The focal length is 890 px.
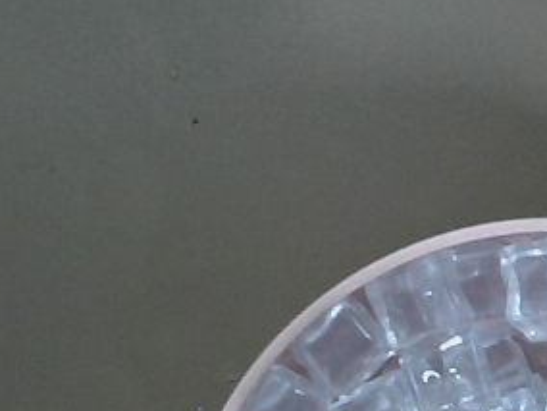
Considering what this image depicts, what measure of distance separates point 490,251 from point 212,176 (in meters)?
0.12

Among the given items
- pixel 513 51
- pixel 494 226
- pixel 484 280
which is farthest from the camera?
pixel 513 51

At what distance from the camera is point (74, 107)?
32.5cm

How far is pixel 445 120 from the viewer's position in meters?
0.32

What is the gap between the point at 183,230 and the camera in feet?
1.07

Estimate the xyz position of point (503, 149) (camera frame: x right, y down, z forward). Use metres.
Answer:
(0.084, -0.021, 0.322)

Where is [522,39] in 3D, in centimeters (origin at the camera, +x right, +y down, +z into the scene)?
(9.0, -6.0, 31.7)

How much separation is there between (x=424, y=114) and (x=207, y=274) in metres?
0.10

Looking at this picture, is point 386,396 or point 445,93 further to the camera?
point 445,93

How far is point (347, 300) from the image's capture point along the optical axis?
0.777 ft

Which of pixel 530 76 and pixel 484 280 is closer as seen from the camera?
pixel 484 280

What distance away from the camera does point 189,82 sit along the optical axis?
323mm

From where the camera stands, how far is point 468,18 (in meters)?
0.32

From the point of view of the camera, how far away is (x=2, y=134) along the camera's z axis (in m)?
0.33

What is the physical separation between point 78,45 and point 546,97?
16.9 centimetres

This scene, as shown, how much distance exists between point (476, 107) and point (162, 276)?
13.0cm

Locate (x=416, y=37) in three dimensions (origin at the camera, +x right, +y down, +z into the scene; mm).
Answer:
(52, -60, 319)

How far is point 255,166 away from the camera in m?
0.32

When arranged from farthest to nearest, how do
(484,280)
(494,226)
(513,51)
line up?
(513,51), (484,280), (494,226)

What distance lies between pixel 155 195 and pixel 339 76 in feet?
0.26

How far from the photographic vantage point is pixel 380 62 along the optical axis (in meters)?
0.32

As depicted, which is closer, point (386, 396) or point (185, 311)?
point (386, 396)

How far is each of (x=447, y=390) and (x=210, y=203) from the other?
0.11 meters
